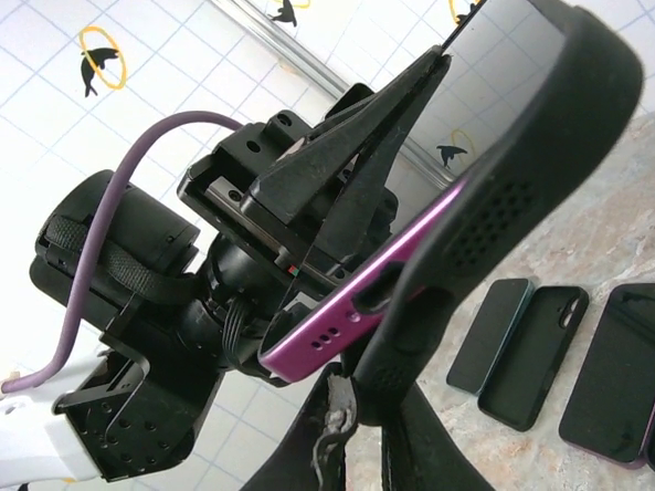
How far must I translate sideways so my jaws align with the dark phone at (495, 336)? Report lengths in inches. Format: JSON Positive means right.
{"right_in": 5.8}
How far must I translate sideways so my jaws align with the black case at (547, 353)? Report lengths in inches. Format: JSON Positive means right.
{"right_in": 6.9}
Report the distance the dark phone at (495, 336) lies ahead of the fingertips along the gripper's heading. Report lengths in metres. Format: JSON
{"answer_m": 0.313}
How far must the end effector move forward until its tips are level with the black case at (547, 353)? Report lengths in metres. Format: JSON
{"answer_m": 0.249}
